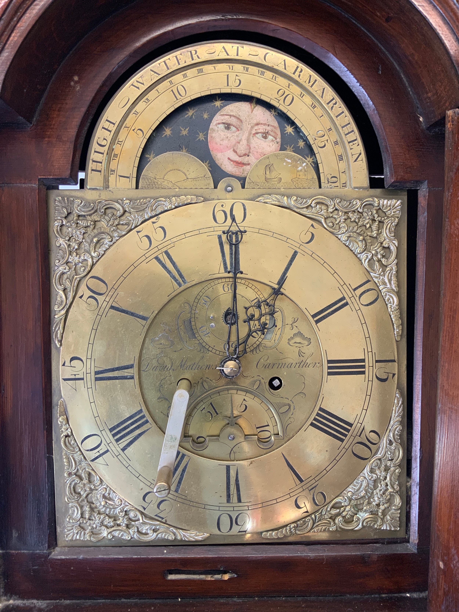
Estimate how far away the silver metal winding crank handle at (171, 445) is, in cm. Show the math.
Edge pixels: (184, 378), (160, 496)
True span ≈ 9.6 cm
Span in the image = √((184 - 160)² + (496 - 378)²) = 120 px
Focal length ≈ 480 px
Depth = focal length × true span / span in the image = 480 × 9.6 / 120 = 38.4 cm
